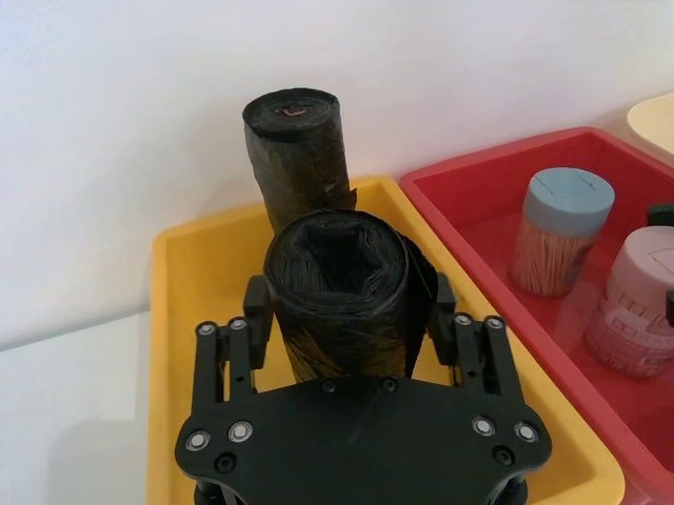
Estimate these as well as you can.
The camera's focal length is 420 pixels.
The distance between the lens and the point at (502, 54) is 0.299 metres.
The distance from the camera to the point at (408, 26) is 0.262 metres.
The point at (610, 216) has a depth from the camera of 0.348 metres.
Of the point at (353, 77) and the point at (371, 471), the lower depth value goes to the point at (371, 471).
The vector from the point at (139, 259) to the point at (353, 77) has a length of 0.207 metres.
